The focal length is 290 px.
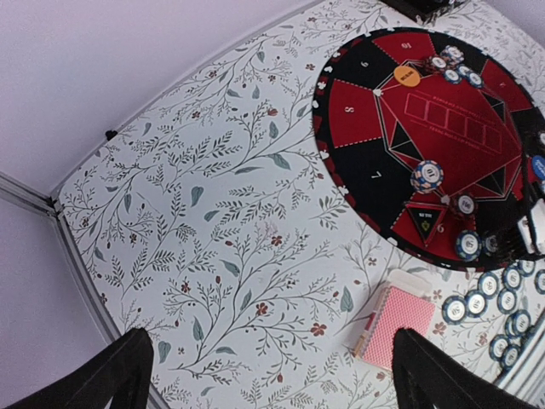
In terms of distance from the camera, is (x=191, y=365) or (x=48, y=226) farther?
(x=48, y=226)

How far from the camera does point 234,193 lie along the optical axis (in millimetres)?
402

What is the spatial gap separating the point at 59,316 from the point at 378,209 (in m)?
0.479

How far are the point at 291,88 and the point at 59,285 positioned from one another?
1.630 feet

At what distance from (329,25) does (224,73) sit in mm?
235

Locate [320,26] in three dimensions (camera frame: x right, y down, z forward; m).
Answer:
(0.100, -0.344, 0.500)

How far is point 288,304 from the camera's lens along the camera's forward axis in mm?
346

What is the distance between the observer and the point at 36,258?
13.87 inches

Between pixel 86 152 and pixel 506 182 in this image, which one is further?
pixel 86 152

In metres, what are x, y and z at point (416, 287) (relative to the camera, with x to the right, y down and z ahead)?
(0.186, 0.110, 0.326)

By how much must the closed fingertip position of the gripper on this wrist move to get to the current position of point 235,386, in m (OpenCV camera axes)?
(-0.044, 0.185, 0.223)

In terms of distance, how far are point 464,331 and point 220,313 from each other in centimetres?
33.0

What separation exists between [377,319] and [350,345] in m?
0.054

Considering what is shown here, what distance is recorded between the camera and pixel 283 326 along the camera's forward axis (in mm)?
338

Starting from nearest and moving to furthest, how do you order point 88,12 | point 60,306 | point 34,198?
1. point 88,12
2. point 60,306
3. point 34,198

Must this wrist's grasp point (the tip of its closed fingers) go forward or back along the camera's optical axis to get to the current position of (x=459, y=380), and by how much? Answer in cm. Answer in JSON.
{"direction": "back", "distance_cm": 3.9}

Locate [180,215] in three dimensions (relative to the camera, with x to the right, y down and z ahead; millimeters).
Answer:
(-128, 21, 401)

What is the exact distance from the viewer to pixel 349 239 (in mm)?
364

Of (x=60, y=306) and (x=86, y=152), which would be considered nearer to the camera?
(x=60, y=306)

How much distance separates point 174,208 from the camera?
0.406 metres

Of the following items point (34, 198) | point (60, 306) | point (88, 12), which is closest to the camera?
point (88, 12)

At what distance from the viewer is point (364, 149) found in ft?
1.314

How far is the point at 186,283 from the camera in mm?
369

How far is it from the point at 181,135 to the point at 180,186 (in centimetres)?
8.8

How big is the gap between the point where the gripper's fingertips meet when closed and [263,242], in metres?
0.282

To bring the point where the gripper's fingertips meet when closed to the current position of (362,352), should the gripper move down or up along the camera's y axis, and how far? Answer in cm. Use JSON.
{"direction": "down", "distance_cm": 12.0}

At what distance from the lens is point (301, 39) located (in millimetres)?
491
